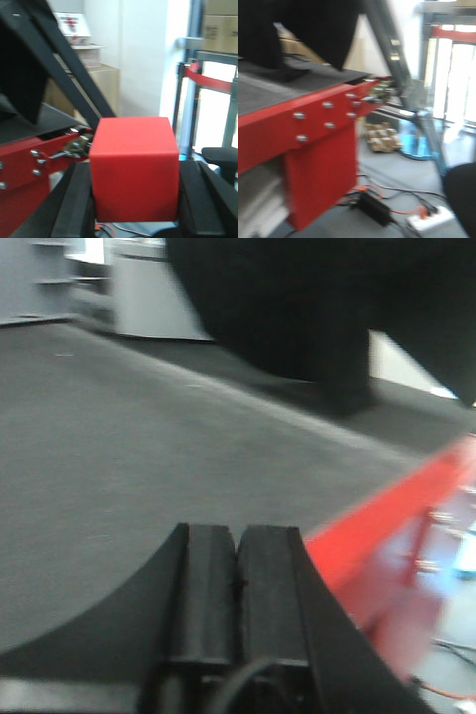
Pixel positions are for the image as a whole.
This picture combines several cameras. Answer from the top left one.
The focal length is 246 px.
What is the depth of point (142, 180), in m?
0.09
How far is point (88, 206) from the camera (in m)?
0.09
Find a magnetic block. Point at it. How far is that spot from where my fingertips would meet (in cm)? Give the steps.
Where the fingertips would meet: pixel (133, 171), depth ≈ 12.0 cm
Magnetic block: pixel (134, 169), depth ≈ 9.1 cm
Forward = object depth - fingertip depth = 9.1 - 12.0 = -2.9 cm
Right of the fingertips ≈ 0.1 cm
Down from the fingertips ≈ -0.8 cm
Total distance = √(forward² + right² + down²) = √((-2.9)² + 0.1² + (-0.8)²) = 3.0 cm
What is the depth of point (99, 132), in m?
0.10
